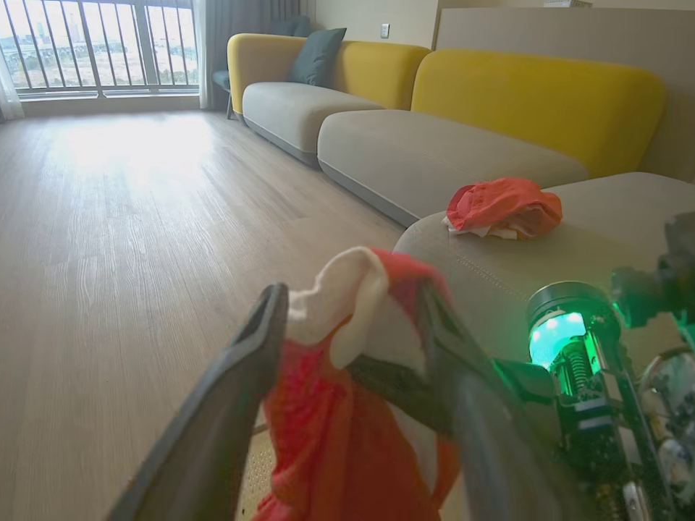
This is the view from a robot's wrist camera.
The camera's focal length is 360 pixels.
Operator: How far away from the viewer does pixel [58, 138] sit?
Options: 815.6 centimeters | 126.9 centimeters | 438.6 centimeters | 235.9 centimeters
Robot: 235.9 centimeters
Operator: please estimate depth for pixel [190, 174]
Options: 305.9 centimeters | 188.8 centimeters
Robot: 188.8 centimeters
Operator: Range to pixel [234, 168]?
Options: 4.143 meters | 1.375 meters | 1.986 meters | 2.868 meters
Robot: 1.986 meters
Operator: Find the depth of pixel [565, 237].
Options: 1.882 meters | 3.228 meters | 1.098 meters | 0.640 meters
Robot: 0.640 meters
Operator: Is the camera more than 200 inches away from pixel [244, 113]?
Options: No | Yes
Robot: No
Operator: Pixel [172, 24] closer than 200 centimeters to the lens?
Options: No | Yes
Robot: No
